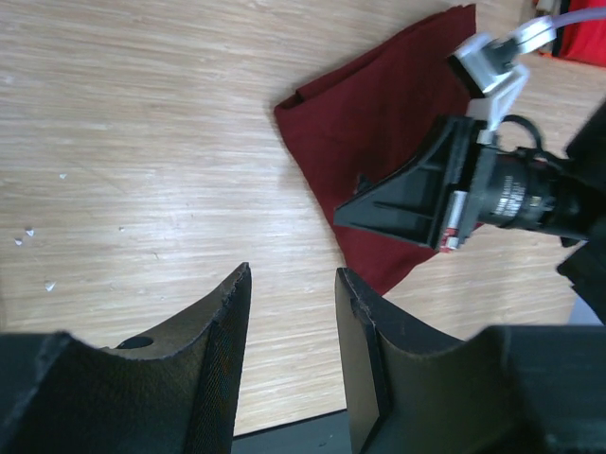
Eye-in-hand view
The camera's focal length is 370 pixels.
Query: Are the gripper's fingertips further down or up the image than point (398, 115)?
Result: down
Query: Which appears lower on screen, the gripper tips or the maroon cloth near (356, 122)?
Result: the gripper tips
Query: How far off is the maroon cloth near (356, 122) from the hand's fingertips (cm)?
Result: 25.0
